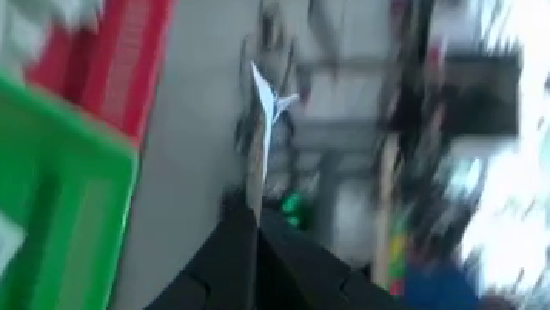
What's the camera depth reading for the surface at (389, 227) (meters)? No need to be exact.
3.0

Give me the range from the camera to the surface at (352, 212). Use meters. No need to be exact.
3.2

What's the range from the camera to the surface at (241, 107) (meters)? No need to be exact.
2.9

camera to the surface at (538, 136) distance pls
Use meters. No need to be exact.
3.4

